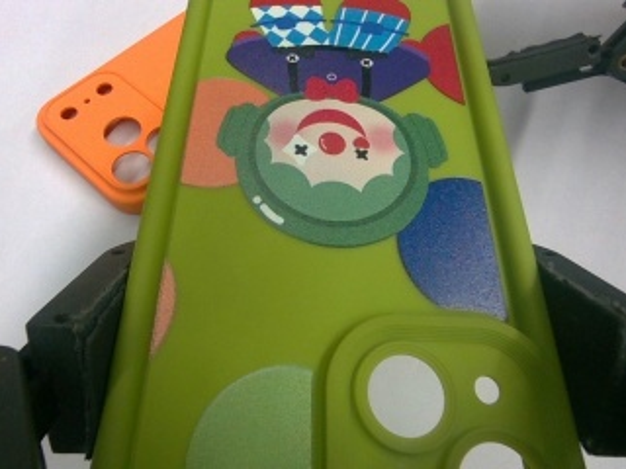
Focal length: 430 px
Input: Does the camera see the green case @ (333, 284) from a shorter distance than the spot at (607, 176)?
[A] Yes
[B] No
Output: [A] Yes
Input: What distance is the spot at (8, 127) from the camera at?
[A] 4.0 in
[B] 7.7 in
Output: [B] 7.7 in
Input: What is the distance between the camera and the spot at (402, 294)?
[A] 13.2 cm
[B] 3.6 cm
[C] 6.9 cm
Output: [C] 6.9 cm
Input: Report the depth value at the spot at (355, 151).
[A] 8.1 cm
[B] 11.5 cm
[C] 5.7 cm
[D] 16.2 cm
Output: [A] 8.1 cm
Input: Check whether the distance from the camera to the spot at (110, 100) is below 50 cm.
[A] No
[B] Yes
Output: [B] Yes
